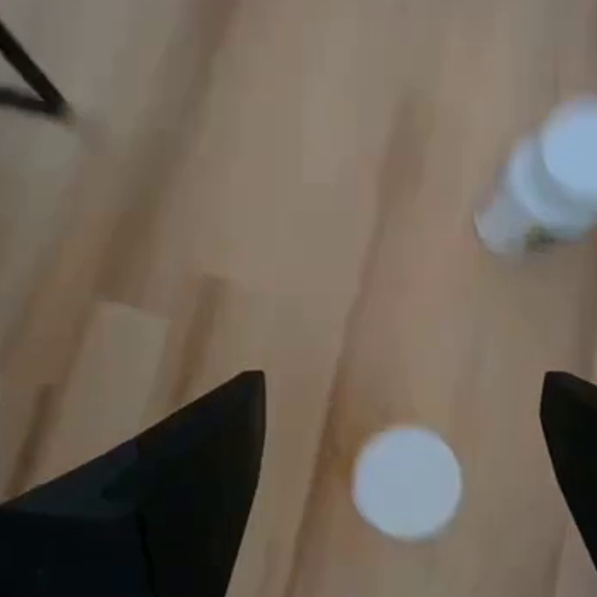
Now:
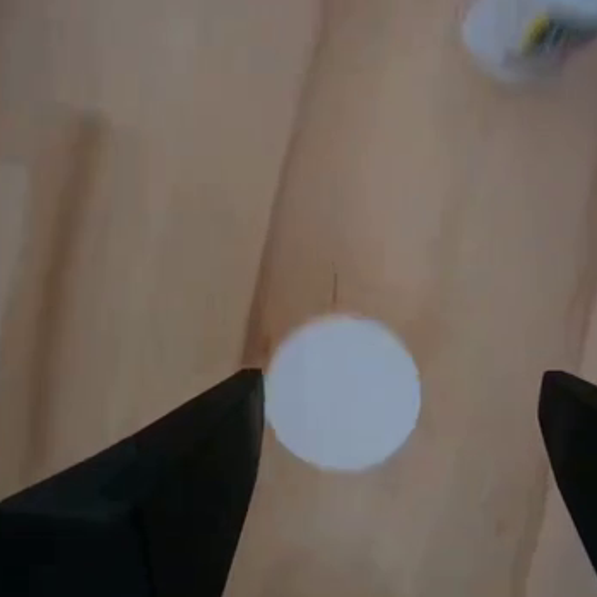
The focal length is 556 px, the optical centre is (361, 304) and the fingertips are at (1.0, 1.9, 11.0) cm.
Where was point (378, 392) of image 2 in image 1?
[437, 478]
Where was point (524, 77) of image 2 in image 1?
[521, 259]
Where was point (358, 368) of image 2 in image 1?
[422, 462]
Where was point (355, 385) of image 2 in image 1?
[420, 474]
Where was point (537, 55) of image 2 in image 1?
[533, 241]
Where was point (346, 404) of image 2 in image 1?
[414, 488]
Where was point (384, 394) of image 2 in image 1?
[440, 479]
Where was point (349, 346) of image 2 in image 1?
[412, 448]
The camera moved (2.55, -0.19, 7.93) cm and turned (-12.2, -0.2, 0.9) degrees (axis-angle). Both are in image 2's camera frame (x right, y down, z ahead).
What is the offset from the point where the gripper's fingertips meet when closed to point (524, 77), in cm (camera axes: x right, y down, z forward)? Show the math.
Same point in image 1: (521, 259)
Lens distortion: small
With the camera's turn undone = (521, 259) rotated by (12.2, 0.2, -0.9) degrees = (528, 133)
Parallax in y = 133 − 77 = 56 px
Pixels from centre = 133 − 304 = -171 px
Depth = (focal length × move down − pixels from centre × move ahead) ÷ parallax = (556 × (-0.19) − (-171) × 7.93) ÷ 56 = (-105.64 − (-1356.03)) ÷ 56 = 1250.39 ÷ 56 = 22.3 cm
Right of the camera = (x − centre x) × depth ÷ focal length = (524 − 361) × 22.3 ÷ 556 = 6.5 cm
Down from the camera = (y − centre y) × depth ÷ focal length = (77 − 304) × 22.3 ÷ 556 = -9.1 cm
From the fingertips = (right, down, depth) − fingertips = (6.5, -9.1, 22.3) − (1.0, 1.9, 11.0) = (5.5, -11.0, 11.3) cm
Between the fingers? no
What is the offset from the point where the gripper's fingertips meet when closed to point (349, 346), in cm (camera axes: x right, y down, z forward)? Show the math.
Same point in image 1: (412, 448)
Lens distortion: small
With the camera's turn undone = (412, 448) rotated by (12.2, 0.2, -0.9) degrees = (414, 326)
Parallax in x = 414 − 349 = 65 px
Pixels from centre = 414 − 361 = 53 px
Depth = (focal length × move right − pixels from centre × move ahead) ÷ parallax = (556 × 2.55 − 53 × 7.93) ÷ 65 = (1417.8 − 420.29) ÷ 65 = 997.51 ÷ 65 = 15.3 cm
Right of the camera = (x − centre x) × depth ÷ focal length = (349 − 361) × 15.3 ÷ 556 = -0.3 cm
Down from the camera = (y − centre y) × depth ÷ focal length = (346 − 304) × 15.3 ÷ 556 = 1.2 cm
From the fingertips = (right, down, depth) − fingertips = (-0.3, 1.2, 15.3) − (1.0, 1.9, 11.0) = (-1.3, -0.7, 4.3) cm
Between the fingers? no
